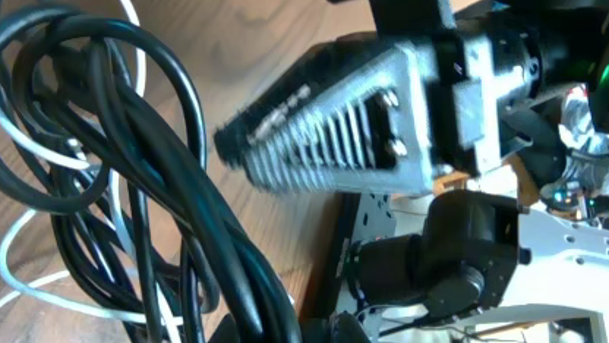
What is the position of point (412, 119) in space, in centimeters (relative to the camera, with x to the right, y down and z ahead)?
(4.2, -2.0, 18.9)

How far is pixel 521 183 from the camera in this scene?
1.696 m

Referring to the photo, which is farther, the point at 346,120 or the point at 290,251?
the point at 290,251

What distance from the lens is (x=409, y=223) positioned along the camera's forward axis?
0.563 meters

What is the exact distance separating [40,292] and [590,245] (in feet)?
1.174

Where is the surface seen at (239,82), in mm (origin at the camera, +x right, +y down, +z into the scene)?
(-61, -82, 440)

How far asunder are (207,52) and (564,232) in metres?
0.323

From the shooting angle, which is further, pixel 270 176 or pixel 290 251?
pixel 290 251

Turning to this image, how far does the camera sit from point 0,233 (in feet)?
0.809

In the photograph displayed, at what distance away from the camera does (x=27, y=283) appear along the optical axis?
24.9cm

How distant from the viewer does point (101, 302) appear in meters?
0.188

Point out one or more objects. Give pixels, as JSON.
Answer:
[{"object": "black cables", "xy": [207, 211]}]

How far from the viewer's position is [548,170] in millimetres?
1618

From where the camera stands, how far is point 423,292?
0.381 meters

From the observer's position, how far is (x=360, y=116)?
190 millimetres

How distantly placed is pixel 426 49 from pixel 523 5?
7.7cm

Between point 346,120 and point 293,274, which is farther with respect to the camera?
point 293,274

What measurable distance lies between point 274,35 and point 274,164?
35.0cm
